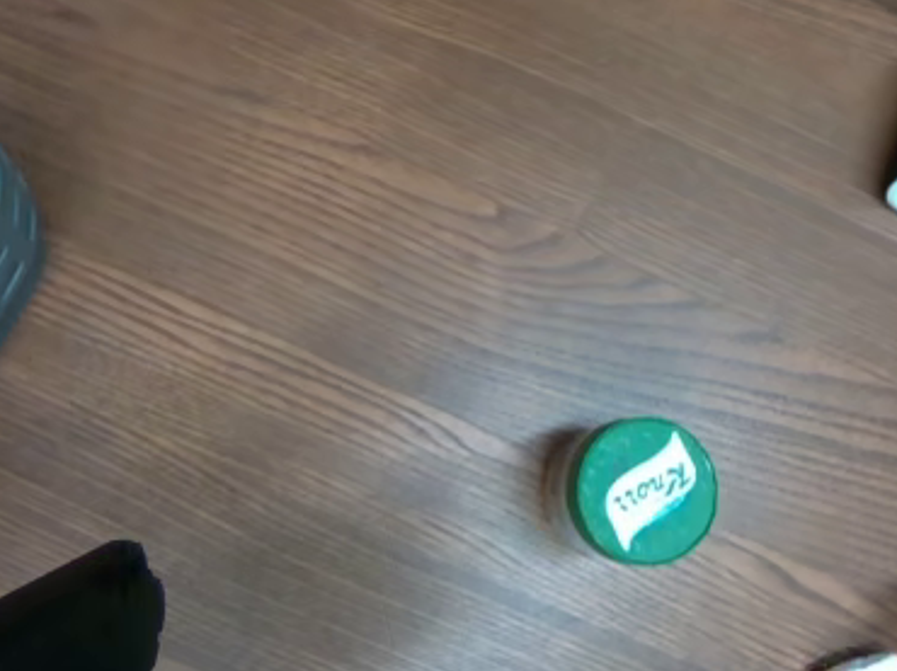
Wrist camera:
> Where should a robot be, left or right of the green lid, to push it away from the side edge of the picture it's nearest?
right
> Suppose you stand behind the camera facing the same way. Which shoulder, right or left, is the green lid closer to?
right
